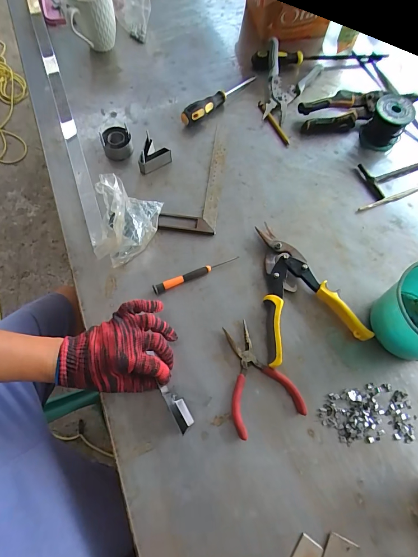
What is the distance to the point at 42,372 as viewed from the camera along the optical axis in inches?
15.16

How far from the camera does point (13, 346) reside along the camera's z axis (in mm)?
371

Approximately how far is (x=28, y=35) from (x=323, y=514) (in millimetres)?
1028

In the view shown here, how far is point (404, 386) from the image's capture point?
0.451 metres

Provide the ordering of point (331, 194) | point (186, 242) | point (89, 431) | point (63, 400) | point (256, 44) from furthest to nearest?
point (89, 431)
point (63, 400)
point (256, 44)
point (331, 194)
point (186, 242)

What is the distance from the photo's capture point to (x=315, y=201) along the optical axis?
0.566m

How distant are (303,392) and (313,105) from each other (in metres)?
0.542

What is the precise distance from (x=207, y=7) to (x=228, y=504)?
3.235 feet

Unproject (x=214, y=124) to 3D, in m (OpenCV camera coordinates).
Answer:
(0.012, -0.310, 0.630)

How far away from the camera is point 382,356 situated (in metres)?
0.469

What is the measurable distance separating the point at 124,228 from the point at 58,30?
553 mm

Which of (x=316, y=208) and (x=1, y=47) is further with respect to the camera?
(x=1, y=47)

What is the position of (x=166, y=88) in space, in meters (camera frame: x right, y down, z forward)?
(-0.093, -0.416, 0.686)

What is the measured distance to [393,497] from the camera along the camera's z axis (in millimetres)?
401

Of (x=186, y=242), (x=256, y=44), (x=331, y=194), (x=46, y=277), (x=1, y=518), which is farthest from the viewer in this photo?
(x=46, y=277)

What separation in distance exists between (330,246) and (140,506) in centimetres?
47.4

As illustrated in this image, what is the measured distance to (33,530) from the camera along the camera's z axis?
361mm

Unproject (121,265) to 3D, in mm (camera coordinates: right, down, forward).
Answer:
(-140, -20, 502)

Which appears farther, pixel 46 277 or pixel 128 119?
pixel 46 277

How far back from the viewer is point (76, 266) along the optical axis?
1.656ft

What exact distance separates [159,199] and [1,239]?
1.110 meters

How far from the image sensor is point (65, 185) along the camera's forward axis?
1.827ft
